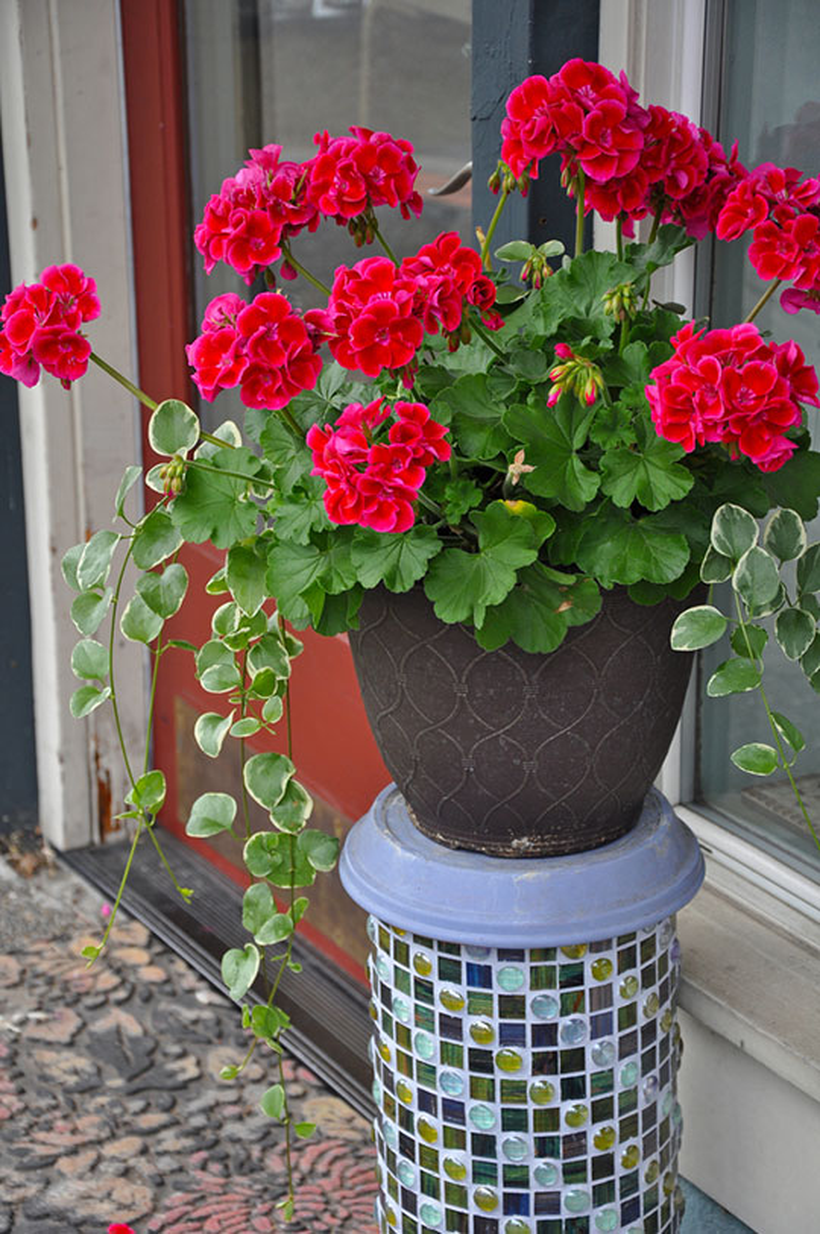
Does the mosaic tile plant stand at (524,1028) stretch wider than 50 cm? Return a boolean.

False

The dark ceramic flower pot at (520,724) is how far from the camera?

200 cm

Looking at this photo, what's the depth of the green geranium leaf at (556,451)?

191 cm

What length does the blue-gray plastic rim at (517,882) have?

31 cm

What is the real-world size of the green geranium leaf at (556,451) at its longest?

9 cm

